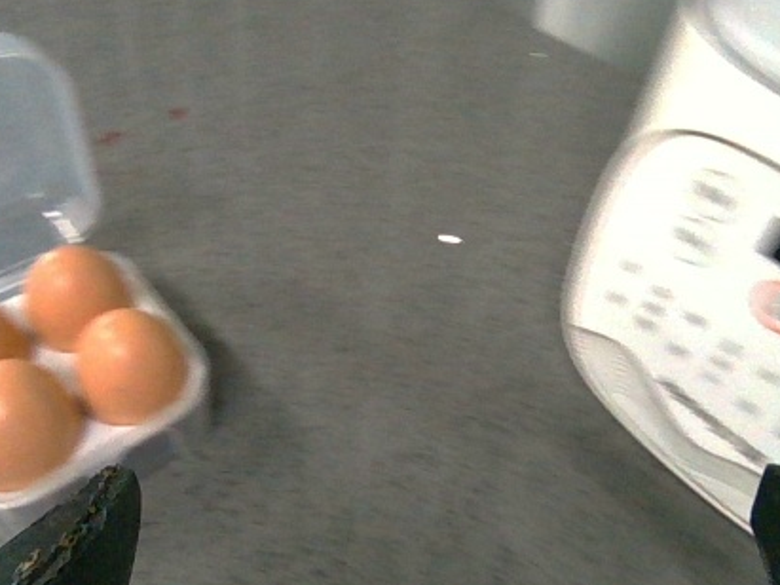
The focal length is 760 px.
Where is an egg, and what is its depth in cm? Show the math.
Location: (131, 361)
Endpoints: (104, 313), (153, 412)
Size in the image = sqrt((153 - 104)^2 + (412 - 313)^2) = 110 px
Actual size: about 4.2 cm
Depth = focal length * actual size / size in the image = 760 * 4.2 / 110 = 29.0 cm
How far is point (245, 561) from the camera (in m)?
0.28
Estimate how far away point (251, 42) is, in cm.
55.7
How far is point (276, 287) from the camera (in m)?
0.38
